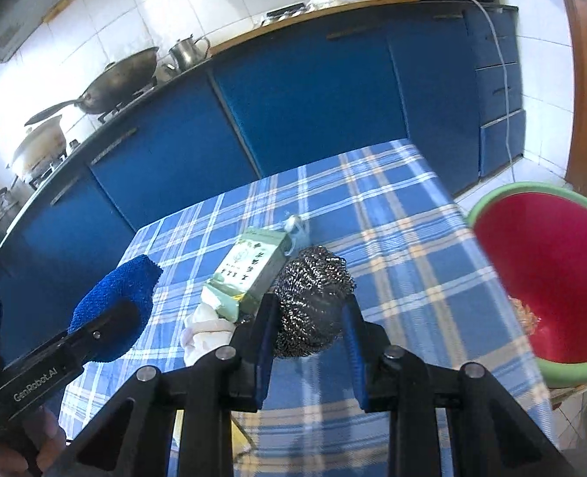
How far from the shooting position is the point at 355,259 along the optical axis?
24.1 cm

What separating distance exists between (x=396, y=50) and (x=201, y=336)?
788mm

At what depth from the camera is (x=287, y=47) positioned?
50.7 centimetres

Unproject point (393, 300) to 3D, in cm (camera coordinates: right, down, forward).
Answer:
(7.7, 4.8, 19.4)

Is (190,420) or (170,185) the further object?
(170,185)

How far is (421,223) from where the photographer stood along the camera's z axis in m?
0.238

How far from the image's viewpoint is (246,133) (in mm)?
604

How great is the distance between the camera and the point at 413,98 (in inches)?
26.15

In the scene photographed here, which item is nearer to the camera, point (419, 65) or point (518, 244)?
point (518, 244)

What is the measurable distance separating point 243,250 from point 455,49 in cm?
90.4

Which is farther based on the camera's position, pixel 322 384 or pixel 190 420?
pixel 322 384

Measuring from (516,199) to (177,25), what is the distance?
1184 millimetres

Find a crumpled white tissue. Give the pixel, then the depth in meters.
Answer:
[205,332], 0.200 meters

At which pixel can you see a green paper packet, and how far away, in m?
(249, 272), 0.247 m

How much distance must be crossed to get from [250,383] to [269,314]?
35 millimetres

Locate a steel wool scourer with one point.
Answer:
(312, 300)

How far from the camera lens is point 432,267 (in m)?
0.199

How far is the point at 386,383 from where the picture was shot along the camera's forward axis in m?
0.065

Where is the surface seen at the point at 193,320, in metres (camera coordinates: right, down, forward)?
(-0.089, 0.073, 0.220)

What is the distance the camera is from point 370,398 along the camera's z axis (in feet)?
0.200
